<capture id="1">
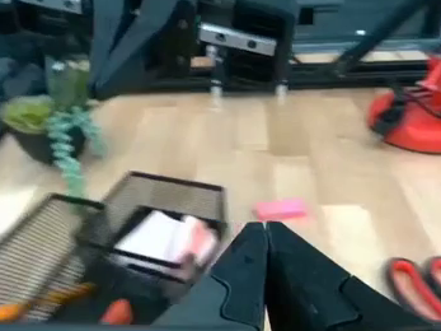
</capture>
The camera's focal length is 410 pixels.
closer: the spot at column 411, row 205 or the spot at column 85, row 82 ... The spot at column 411, row 205.
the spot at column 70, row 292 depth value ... 319 mm.
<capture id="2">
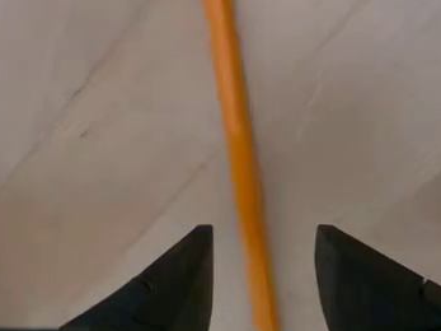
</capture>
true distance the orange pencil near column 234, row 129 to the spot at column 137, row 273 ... 50 mm.
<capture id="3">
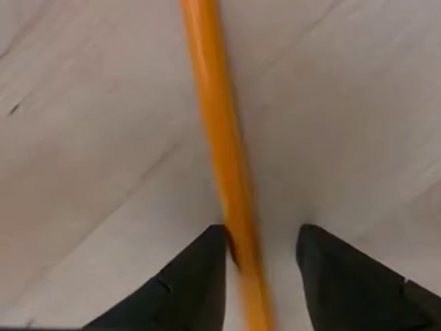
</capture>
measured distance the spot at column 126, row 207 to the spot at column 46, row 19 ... 44 mm.
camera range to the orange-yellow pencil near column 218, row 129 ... 88 mm.
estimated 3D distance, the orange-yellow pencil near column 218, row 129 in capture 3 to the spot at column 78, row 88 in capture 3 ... 32 mm.
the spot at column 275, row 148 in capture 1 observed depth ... 539 mm.
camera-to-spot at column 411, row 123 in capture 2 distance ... 107 mm.
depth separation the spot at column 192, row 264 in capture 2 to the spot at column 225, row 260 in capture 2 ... 37 mm.
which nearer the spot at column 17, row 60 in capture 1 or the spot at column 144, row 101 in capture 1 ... The spot at column 144, row 101 in capture 1.
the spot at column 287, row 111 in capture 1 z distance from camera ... 625 mm.
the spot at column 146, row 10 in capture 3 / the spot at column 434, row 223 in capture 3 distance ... 77 mm.
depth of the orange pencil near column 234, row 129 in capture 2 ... 110 mm.
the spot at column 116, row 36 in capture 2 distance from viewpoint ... 113 mm.
